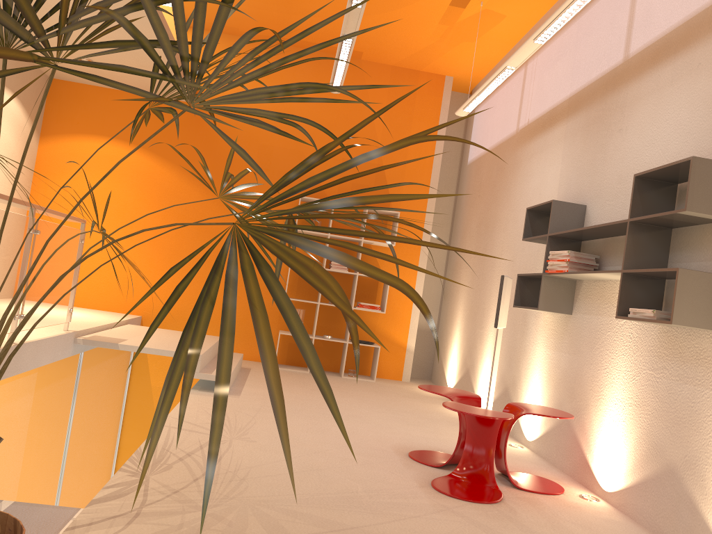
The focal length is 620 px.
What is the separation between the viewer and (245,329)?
24.2ft

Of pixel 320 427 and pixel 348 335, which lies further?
pixel 348 335

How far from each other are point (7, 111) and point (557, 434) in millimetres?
6051

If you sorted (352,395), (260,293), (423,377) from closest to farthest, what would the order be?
(260,293), (352,395), (423,377)

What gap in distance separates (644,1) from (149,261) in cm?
566

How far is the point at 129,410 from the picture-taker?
23.6ft

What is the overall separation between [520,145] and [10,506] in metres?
4.99

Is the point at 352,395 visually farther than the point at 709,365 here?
Yes

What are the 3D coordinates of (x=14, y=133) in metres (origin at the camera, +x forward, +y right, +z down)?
(6.54, -3.62, -1.42)

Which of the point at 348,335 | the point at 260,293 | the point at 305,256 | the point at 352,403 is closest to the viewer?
the point at 260,293

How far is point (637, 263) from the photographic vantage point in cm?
332

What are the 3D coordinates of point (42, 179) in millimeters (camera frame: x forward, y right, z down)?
(7163, -3647, -1014)

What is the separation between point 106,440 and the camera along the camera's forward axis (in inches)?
261

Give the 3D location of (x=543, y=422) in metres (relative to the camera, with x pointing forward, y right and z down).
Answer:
(4.55, 1.38, 1.15)

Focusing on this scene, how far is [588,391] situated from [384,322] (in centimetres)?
378

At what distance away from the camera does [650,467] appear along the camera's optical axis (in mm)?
3230

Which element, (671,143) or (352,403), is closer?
(671,143)

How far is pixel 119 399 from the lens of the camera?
22.9ft

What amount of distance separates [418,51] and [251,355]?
13.4 feet

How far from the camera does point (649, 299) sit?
3327 mm

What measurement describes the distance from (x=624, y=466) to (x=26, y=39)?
3.46 meters

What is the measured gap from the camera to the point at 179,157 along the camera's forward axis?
24.1ft

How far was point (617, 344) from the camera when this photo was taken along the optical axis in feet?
12.2
